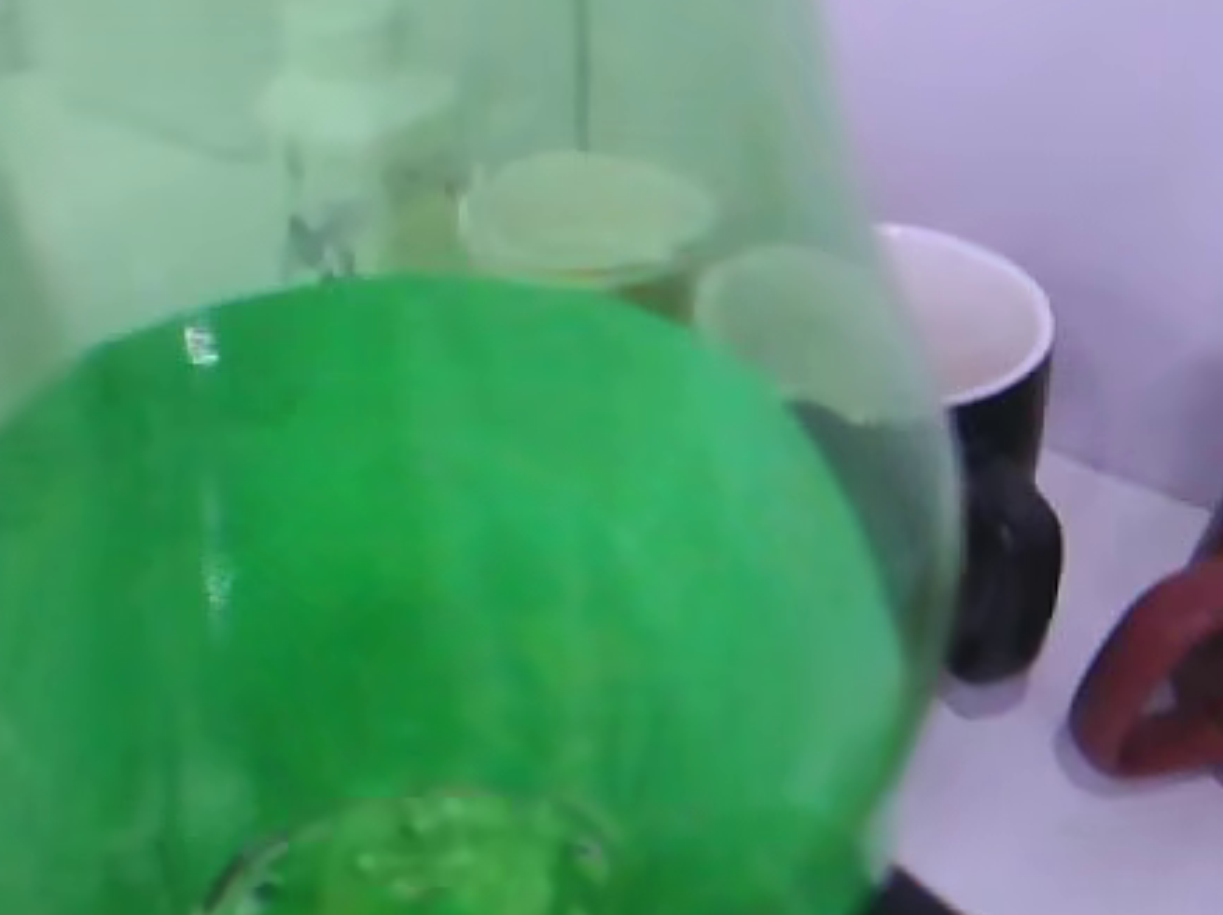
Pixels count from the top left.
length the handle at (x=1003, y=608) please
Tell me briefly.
The overall length of the handle at (x=1003, y=608) works out to 5 cm.
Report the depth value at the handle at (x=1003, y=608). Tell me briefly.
The handle at (x=1003, y=608) sits 30 cm from the camera.
